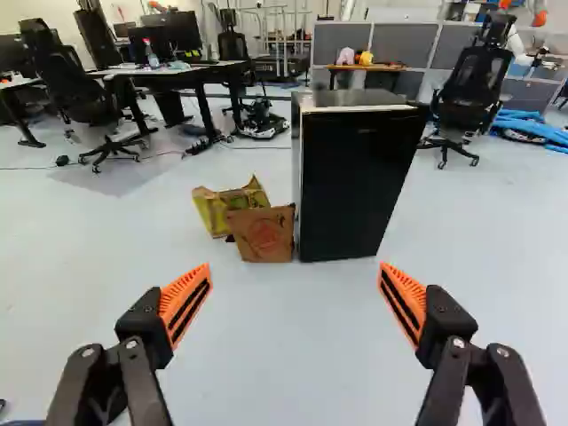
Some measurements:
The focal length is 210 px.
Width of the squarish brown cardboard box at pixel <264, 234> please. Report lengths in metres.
about 0.318 metres

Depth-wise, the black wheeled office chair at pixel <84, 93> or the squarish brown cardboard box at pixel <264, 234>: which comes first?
the squarish brown cardboard box

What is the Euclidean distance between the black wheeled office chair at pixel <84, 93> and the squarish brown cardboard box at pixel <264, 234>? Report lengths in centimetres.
about 213.7 centimetres

